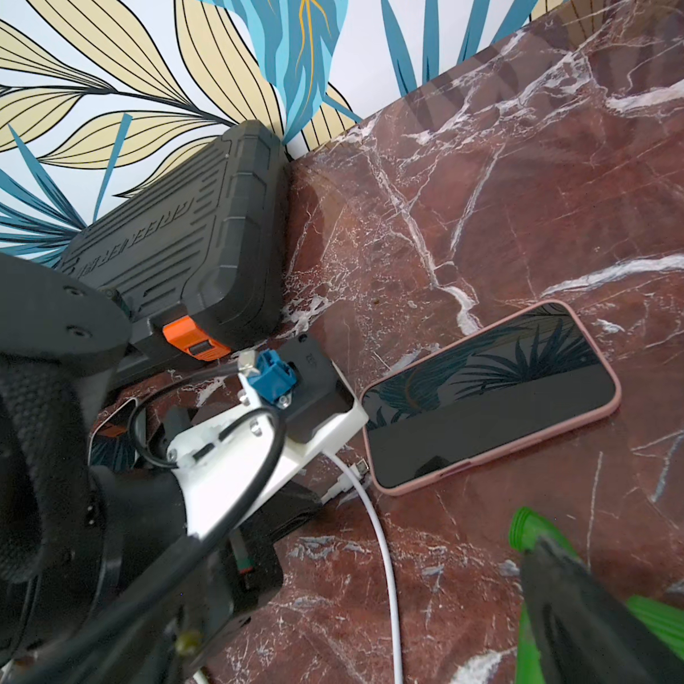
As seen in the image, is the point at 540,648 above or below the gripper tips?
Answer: The point at 540,648 appears below the gripper tips in the image.
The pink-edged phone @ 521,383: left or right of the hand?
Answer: That's right.
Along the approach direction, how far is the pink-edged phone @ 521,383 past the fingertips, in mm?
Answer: About 131 millimetres.
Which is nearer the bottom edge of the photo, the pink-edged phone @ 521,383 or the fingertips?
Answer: The fingertips are nearer the bottom of the photo than the pink-edged phone @ 521,383.
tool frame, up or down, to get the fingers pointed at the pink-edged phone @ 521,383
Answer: Go down.
